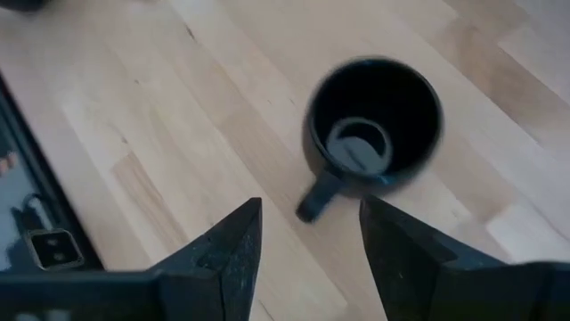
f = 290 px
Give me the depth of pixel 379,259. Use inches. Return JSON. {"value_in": 3.5}
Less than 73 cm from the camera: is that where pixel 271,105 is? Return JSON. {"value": true}
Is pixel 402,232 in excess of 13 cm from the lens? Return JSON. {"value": false}
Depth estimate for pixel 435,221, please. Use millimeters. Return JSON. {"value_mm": 269}
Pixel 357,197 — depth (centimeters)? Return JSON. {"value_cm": 28.3}
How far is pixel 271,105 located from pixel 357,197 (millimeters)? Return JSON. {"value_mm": 133}
